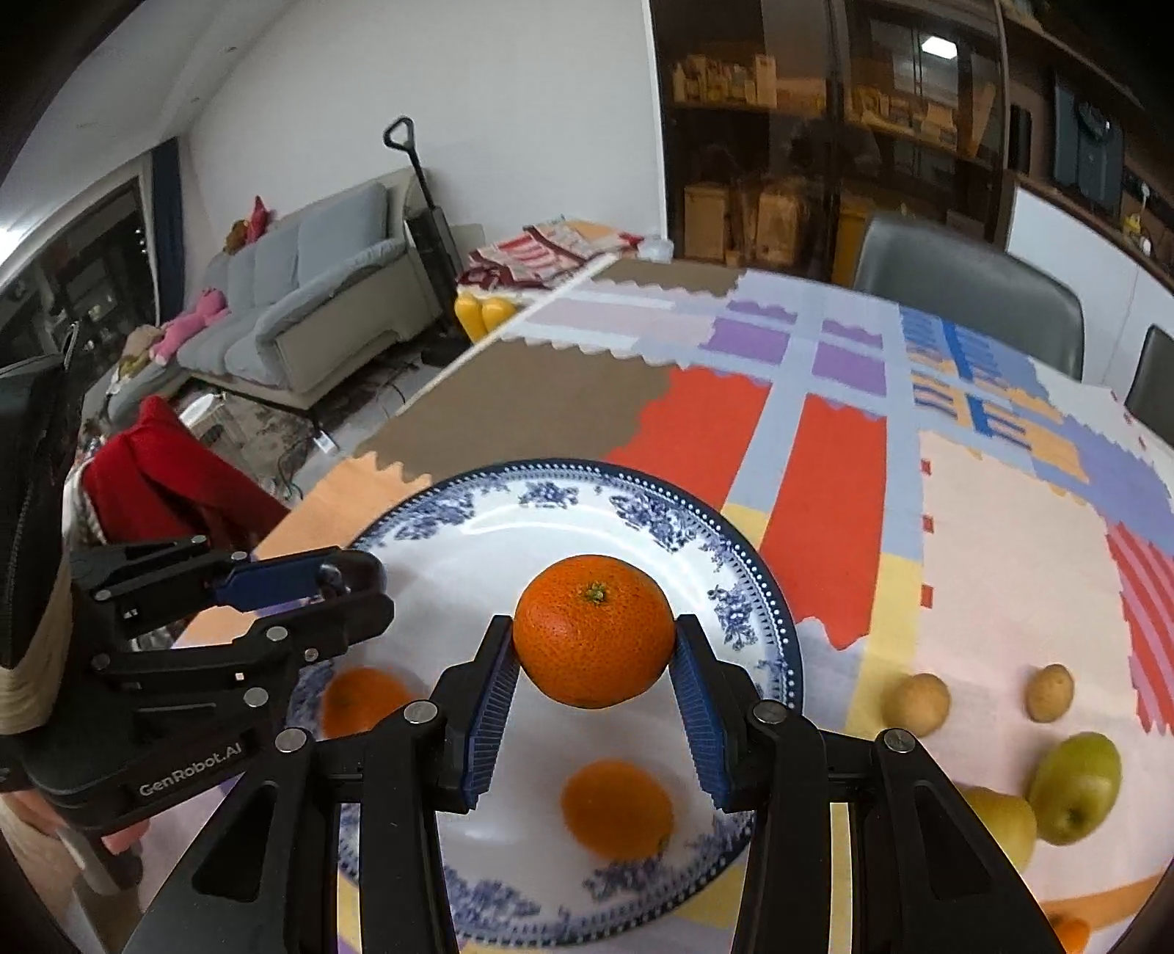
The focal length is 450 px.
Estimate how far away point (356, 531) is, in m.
0.232
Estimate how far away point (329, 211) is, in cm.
156.5
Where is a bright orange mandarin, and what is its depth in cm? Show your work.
Pixel: (593, 621)
Edge pixels: (519, 659), (667, 601)
Apparent size = √((667 - 519)² + (659 - 601)²) = 159 px
True size ≈ 3.9 cm
Depth = focal length × true size / apparent size = 450 × 3.9 / 159 = 11.0 cm
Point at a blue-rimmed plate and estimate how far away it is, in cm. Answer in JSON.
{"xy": [462, 548], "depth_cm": 21.3}
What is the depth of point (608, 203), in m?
1.308
